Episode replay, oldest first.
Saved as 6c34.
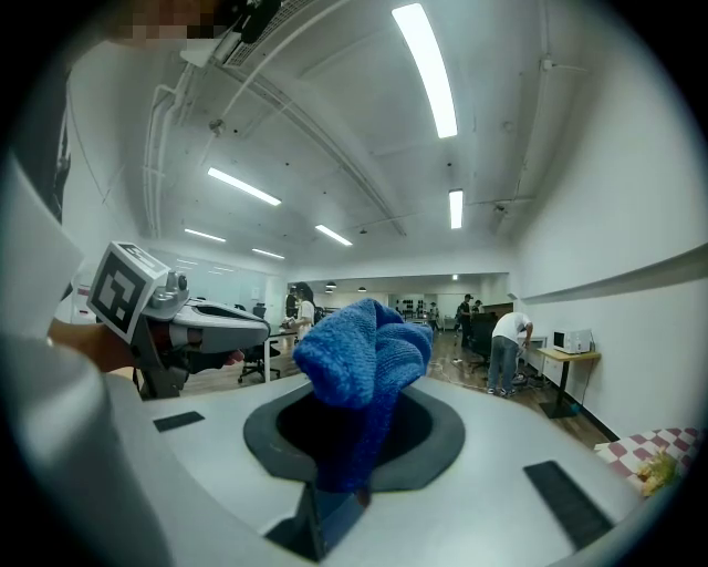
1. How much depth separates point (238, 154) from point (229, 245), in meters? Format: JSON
{"estimate_m": 2.77}
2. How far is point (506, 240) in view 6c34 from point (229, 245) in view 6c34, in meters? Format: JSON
{"estimate_m": 8.20}
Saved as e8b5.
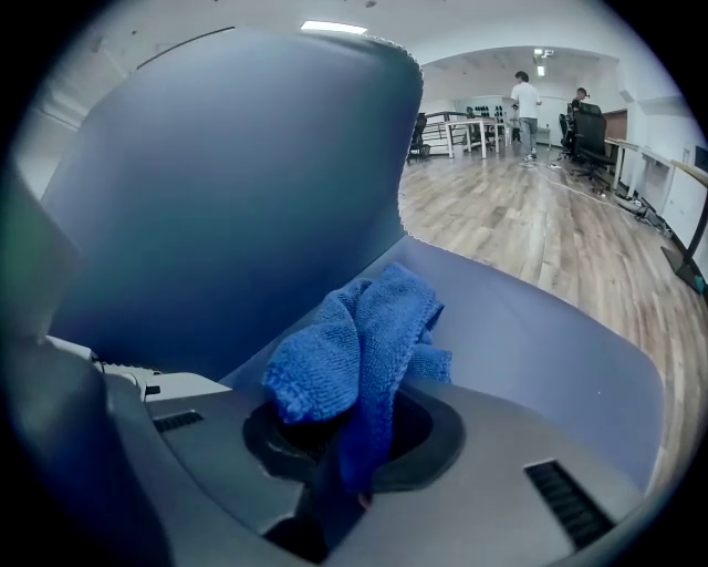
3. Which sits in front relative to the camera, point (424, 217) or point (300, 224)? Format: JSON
{"estimate": "point (300, 224)"}
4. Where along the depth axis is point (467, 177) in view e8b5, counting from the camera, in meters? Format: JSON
{"estimate_m": 1.56}
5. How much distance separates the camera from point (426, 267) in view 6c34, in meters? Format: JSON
{"estimate_m": 4.26}
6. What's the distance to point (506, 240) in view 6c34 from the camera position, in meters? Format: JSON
{"estimate_m": 3.26}
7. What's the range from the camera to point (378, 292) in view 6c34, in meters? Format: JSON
{"estimate_m": 5.45}
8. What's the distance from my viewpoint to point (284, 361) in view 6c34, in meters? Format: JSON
{"estimate_m": 3.02}
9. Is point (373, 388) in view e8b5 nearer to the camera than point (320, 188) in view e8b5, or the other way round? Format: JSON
{"estimate": "point (373, 388) in view e8b5"}
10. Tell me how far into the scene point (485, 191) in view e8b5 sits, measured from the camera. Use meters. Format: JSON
{"estimate_m": 1.20}
